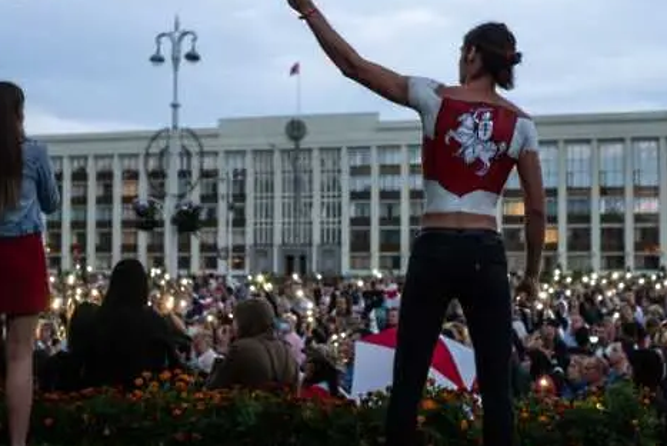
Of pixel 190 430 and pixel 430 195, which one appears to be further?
pixel 190 430

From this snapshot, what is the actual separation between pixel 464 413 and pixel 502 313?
1.56 meters

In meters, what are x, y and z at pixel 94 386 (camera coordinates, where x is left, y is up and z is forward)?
(1.49, -1.02, 7.81)

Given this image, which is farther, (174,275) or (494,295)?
(174,275)

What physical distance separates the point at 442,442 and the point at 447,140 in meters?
2.03

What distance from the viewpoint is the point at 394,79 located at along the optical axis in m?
4.84

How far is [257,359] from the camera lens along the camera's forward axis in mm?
7988

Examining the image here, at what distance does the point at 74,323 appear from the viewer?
8.29 metres

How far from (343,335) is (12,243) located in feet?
44.3

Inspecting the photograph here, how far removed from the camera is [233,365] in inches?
313

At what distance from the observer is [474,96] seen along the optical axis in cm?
491

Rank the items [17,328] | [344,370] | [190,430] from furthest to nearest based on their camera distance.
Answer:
[344,370] → [190,430] → [17,328]

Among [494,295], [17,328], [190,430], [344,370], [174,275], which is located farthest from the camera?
[174,275]

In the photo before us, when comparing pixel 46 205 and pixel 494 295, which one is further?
pixel 46 205

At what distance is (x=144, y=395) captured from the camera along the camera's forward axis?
23.0 ft

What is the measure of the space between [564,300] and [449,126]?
26.4m

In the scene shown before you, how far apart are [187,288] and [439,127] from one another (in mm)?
33414

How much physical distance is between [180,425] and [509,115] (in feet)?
9.63

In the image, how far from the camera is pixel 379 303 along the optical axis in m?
33.2

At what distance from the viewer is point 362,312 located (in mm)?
30547

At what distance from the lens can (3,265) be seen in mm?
5669

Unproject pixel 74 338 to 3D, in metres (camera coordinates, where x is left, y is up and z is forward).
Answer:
(1.70, -0.76, 8.19)

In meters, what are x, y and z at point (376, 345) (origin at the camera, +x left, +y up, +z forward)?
(-0.33, -0.94, 9.41)
